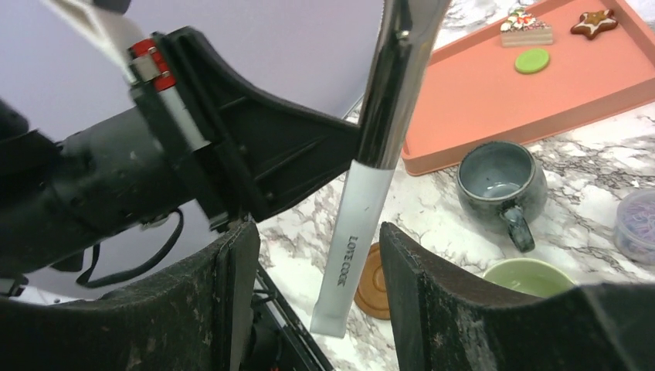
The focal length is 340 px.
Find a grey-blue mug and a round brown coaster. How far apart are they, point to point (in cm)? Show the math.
Grey-blue mug: at (501, 178), depth ≈ 42.7 cm
Round brown coaster: at (371, 301), depth ≈ 45.1 cm
Offset across the image ≈ 23.2 cm
Depth offset = 45.1 - 42.7 = 2.4 cm
Total distance = √(offset across the image² + depth offset²) = √(23.2² + 2.4²) = 23.3 cm
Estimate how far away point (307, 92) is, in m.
0.68
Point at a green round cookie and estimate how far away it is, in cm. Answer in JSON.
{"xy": [533, 59], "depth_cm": 49.0}
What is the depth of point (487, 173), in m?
0.42
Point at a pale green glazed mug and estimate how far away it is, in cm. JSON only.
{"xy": [528, 276], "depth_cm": 32.2}
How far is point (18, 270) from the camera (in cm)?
16.4
